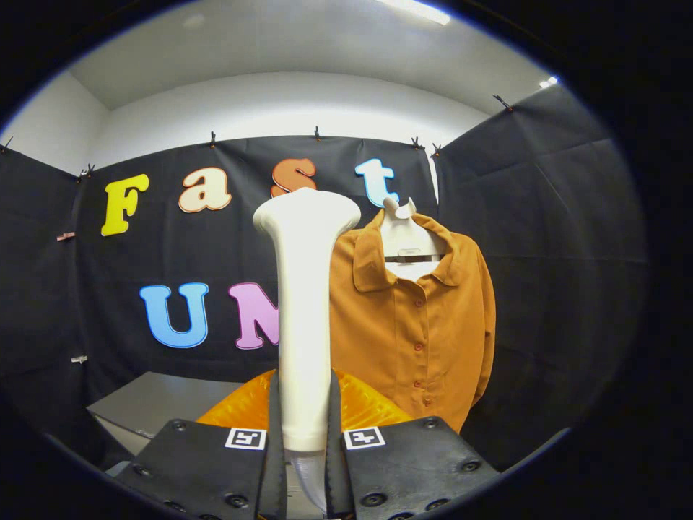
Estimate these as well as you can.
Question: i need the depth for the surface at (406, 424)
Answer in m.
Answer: Somewhere near 0.066 m.

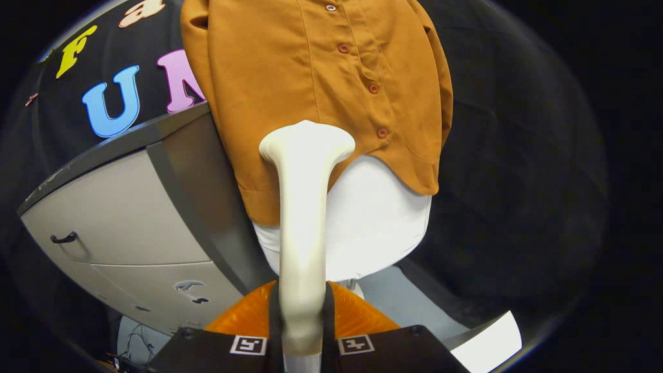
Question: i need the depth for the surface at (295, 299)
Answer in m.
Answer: Somewhere near 0.106 m.

